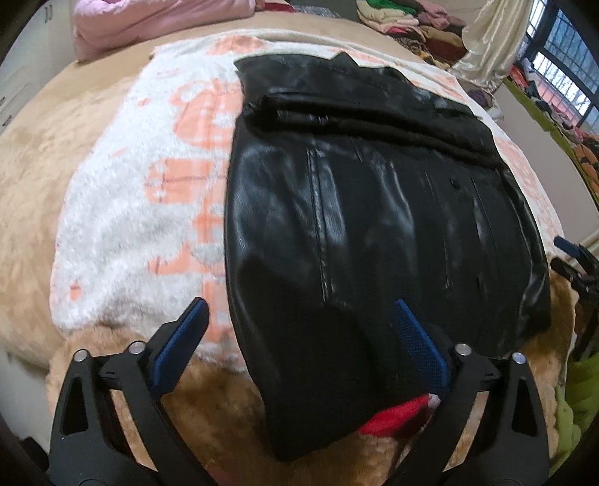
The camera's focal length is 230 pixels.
What is the depth separation between the spot at (343, 398) and the spot at (382, 206), the farther of the two?
[A] 4.8 in
[B] 2.5 in
[C] 1.4 in
[D] 8.9 in
B

Which is the far one, the spot at (444, 123) or the spot at (225, 414)?
[A] the spot at (225, 414)
[B] the spot at (444, 123)
B

Compared with the spot at (224, 88), is the spot at (368, 331) closer to the camera?
[A] Yes
[B] No
A

